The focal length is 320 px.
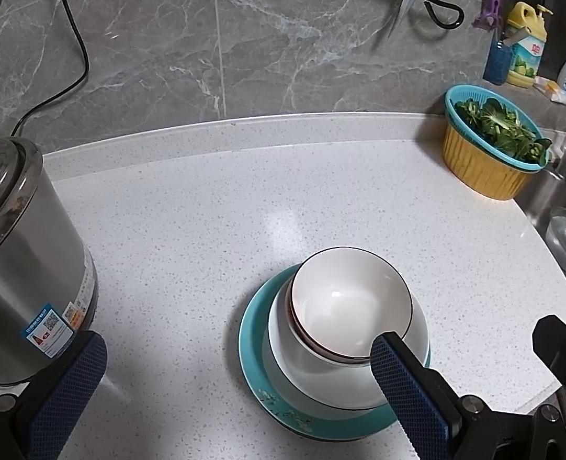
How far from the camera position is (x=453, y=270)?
44.5 cm

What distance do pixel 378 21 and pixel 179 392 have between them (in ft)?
2.137

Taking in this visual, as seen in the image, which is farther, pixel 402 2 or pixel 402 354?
pixel 402 2

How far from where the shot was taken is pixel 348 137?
2.135 feet

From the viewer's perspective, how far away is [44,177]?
254 millimetres

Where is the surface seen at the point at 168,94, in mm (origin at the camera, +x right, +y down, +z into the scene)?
(-191, -236, 500)

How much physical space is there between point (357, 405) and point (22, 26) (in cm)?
67.9

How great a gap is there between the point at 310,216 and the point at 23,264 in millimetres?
391

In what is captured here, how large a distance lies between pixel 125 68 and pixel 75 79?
90 mm

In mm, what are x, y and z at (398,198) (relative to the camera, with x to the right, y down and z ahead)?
(204, -57, 546)

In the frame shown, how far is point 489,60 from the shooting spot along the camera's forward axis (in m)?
0.581

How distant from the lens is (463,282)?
0.430 meters

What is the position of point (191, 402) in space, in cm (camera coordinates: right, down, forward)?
(-9.4, 18.3, 30.0)

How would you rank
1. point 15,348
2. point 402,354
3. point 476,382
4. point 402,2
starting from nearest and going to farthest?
1. point 402,354
2. point 15,348
3. point 476,382
4. point 402,2

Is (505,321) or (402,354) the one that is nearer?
(402,354)

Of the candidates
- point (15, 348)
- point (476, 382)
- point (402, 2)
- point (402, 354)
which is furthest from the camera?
point (402, 2)

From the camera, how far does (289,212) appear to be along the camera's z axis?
1.644 feet

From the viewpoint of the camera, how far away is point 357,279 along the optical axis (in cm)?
33.0

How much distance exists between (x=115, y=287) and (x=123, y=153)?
0.923 feet

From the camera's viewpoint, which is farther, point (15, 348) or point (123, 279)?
point (123, 279)

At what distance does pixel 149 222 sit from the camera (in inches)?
18.48

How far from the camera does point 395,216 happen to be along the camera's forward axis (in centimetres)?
51.3

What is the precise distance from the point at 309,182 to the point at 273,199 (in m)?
0.078
